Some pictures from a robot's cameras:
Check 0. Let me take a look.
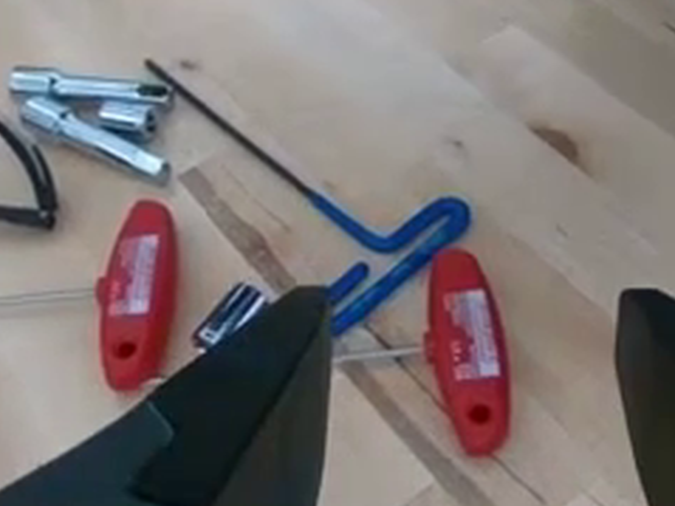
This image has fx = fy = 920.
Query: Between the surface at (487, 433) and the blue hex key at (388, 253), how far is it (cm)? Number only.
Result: 8.6
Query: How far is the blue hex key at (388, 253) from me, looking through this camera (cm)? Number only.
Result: 34.9
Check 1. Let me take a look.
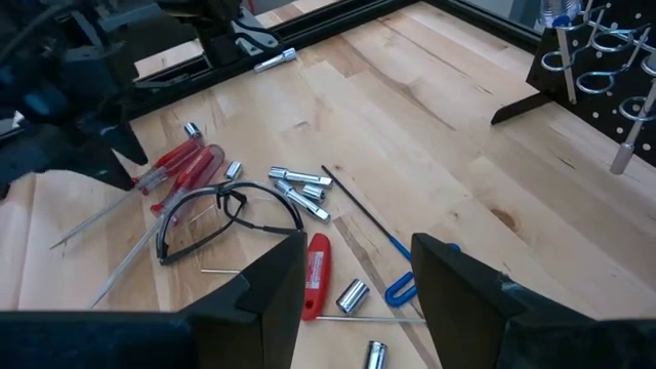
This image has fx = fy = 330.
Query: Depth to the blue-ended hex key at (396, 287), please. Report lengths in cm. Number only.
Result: 27.5
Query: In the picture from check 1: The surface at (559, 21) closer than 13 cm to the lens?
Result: No.
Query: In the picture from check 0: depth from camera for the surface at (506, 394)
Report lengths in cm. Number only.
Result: 29.8
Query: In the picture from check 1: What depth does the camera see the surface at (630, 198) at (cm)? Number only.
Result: 29.5
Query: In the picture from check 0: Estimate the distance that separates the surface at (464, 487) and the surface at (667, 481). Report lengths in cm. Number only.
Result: 20.8
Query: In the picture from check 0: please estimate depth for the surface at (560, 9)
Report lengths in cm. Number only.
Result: 43.2
